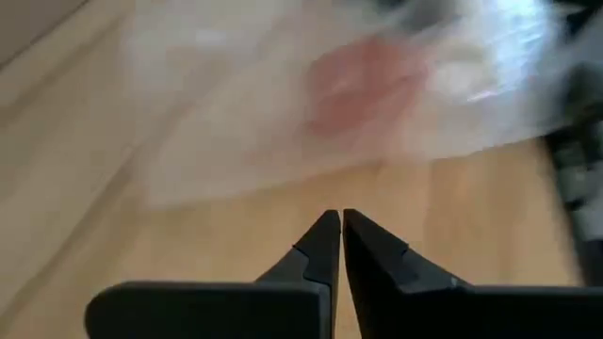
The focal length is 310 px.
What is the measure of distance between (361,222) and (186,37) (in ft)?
0.936

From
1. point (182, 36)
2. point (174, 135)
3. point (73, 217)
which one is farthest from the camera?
point (182, 36)

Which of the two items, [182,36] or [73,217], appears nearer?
[73,217]

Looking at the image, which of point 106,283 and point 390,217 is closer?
point 106,283

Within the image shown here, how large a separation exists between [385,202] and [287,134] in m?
0.090

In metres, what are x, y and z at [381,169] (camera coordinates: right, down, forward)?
(0.058, -0.003, 0.229)

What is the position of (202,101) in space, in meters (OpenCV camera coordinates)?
(-0.084, -0.059, 0.249)

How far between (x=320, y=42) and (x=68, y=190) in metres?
0.253

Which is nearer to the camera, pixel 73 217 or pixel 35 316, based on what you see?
pixel 35 316

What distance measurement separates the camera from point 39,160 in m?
0.203

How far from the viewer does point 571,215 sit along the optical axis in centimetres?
22.3

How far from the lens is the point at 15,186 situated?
0.191 meters

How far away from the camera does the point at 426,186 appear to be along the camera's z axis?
0.224 metres

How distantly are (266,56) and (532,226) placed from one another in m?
0.261

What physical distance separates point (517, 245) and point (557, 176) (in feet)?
0.277

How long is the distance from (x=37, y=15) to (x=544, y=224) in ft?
1.467

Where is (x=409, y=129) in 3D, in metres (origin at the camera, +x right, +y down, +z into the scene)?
(0.088, -0.036, 0.256)

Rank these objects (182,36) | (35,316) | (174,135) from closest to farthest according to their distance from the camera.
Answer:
(35,316) → (174,135) → (182,36)

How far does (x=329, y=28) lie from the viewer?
12.98 inches

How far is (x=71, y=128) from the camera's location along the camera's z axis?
221 millimetres

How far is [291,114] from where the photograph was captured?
25.1cm

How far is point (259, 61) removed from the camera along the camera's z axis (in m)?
0.286

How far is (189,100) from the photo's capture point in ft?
0.816
